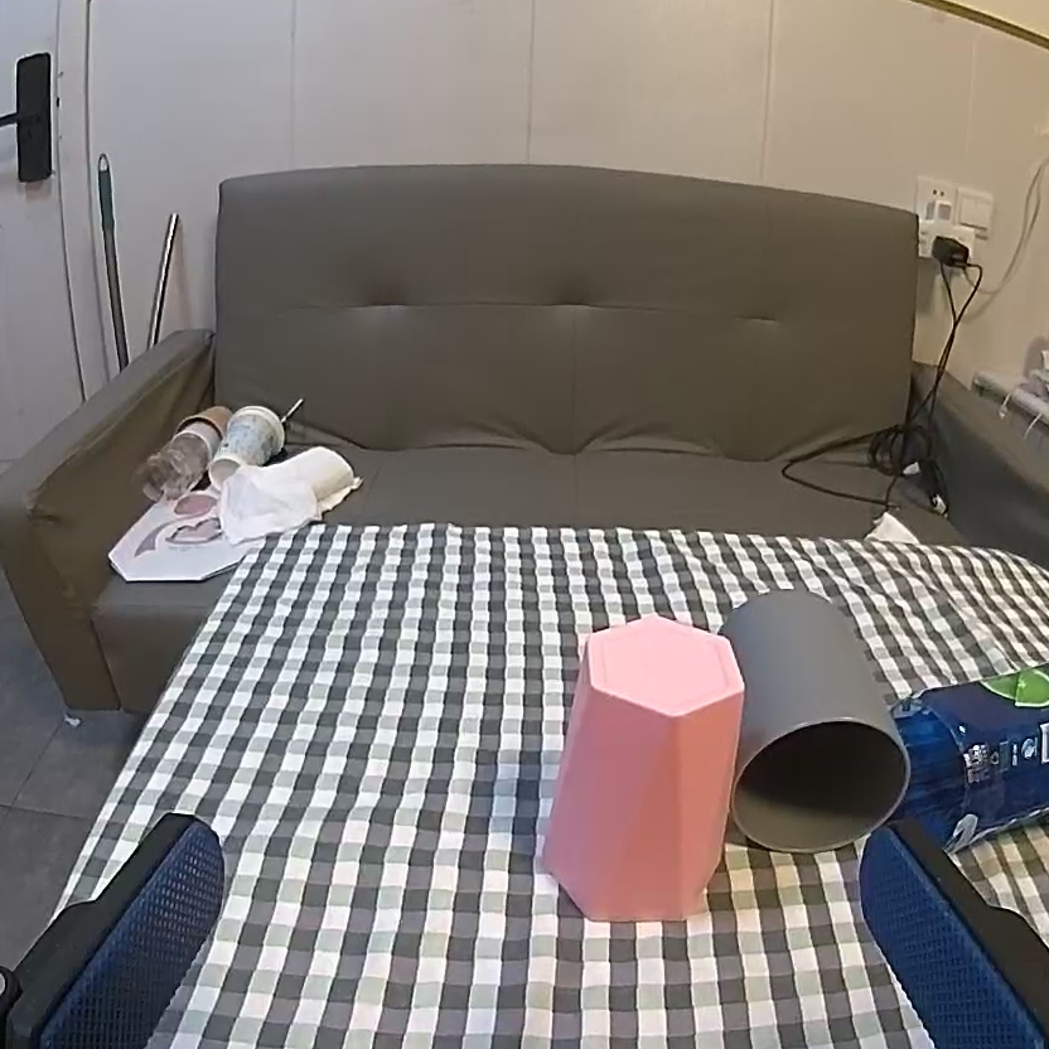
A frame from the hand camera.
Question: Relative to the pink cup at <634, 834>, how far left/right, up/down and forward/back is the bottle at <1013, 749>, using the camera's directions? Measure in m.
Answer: 0.152 meters to the right / 0.018 meters up / 0.015 meters forward

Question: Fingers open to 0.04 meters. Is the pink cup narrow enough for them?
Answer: No

